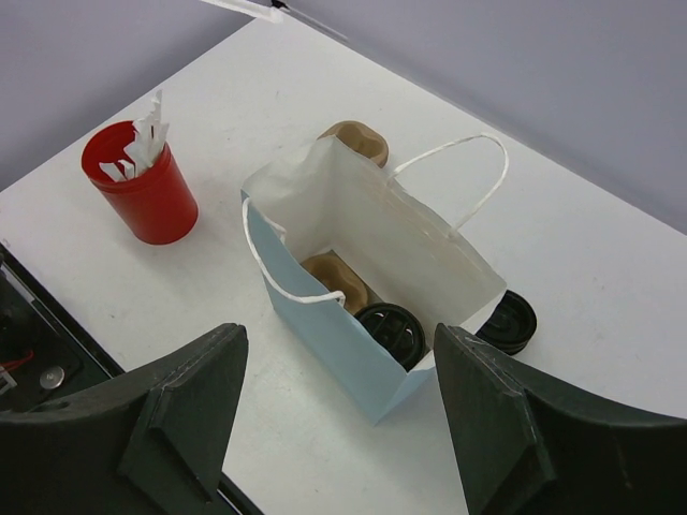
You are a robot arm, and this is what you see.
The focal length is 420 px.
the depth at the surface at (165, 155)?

21.2 inches

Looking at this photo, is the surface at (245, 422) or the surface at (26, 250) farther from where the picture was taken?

the surface at (26, 250)

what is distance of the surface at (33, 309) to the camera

23.1 inches

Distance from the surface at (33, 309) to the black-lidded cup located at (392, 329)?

19.8 inches

